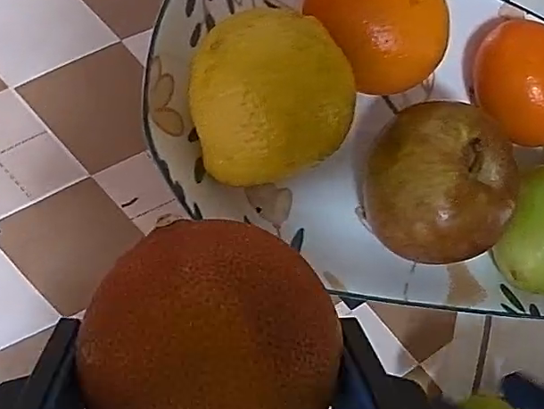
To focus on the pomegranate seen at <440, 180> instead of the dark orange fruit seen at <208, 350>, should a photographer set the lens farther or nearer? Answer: farther
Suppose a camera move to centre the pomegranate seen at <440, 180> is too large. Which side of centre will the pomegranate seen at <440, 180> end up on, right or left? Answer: left
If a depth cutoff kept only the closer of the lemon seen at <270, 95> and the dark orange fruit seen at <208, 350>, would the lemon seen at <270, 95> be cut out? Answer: yes
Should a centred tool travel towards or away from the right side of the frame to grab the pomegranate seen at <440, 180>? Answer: towards
